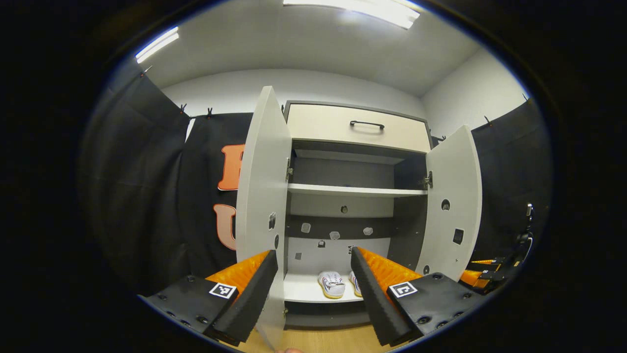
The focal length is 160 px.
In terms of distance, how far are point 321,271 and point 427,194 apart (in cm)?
57.2

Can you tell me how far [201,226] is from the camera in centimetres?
76.0

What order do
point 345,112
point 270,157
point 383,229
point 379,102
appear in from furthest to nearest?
point 379,102, point 383,229, point 345,112, point 270,157

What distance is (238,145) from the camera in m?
0.85

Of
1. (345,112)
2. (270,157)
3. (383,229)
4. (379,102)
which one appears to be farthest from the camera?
(379,102)

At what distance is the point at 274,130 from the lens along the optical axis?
263 millimetres

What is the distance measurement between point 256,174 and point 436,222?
1.717 ft

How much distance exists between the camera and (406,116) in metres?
0.47

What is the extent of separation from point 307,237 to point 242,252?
1.647ft

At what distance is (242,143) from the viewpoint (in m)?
0.86

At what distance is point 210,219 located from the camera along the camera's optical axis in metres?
0.78

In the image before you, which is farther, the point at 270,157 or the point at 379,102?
the point at 379,102

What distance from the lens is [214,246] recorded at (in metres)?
0.76

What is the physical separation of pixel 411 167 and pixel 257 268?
645 millimetres

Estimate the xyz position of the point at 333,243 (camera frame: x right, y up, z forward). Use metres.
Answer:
(0.087, -0.327, 0.618)

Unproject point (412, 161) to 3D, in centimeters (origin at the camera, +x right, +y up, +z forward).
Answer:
(40.1, 6.9, 54.6)

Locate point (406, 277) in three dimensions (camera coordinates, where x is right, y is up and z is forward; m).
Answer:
(0.065, -0.079, 0.074)

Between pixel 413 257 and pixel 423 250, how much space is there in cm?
8.3

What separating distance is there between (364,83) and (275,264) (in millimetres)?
2392

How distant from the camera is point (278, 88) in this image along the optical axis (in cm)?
164.1

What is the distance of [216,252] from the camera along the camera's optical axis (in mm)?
753

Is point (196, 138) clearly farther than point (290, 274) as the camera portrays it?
Yes

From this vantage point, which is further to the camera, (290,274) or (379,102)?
(379,102)
